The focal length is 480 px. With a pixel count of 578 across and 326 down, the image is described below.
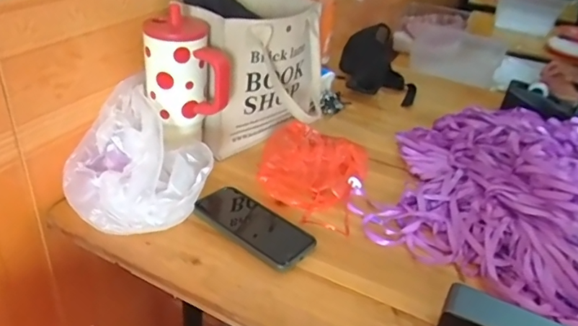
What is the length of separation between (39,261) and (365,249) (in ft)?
1.478

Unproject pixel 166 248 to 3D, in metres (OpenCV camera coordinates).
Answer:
(-0.155, 0.108, 0.607)

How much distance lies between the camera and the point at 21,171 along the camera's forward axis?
0.597 m

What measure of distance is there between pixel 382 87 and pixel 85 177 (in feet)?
2.292

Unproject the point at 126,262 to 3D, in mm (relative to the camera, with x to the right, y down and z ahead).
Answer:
(-198, 122, 584)

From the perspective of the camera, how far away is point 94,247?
606 millimetres

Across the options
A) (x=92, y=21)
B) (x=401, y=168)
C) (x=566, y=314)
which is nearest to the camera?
(x=566, y=314)

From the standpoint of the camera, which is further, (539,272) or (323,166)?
(323,166)

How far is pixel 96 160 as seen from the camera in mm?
658

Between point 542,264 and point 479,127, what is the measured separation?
0.309m

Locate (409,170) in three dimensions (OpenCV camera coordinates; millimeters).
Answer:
(200, 13, 794)

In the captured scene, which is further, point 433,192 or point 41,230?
point 433,192

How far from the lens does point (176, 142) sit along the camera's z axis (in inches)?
27.55

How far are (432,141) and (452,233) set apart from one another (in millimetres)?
226

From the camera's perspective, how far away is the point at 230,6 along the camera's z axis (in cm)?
79.8

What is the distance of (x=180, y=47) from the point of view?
0.635m

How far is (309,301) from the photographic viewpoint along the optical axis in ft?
1.811

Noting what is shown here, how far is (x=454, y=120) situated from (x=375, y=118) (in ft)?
0.520

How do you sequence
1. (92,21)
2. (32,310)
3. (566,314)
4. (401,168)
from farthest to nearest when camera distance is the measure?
(401,168) → (32,310) → (92,21) → (566,314)

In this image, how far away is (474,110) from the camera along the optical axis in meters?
0.868

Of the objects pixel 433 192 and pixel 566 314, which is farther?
pixel 433 192

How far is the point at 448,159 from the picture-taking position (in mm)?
798

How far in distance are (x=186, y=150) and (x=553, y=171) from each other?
51.5 cm
